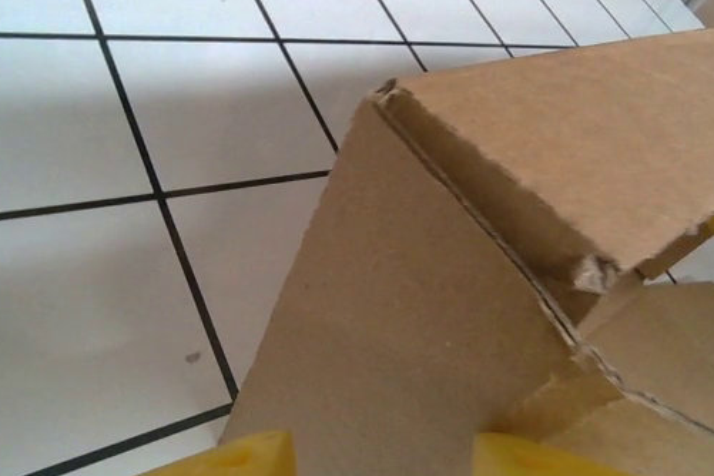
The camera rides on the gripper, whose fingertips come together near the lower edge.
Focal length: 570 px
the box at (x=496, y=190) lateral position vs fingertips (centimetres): right 1.6
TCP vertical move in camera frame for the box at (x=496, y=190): up
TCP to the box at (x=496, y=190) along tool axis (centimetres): 0.8
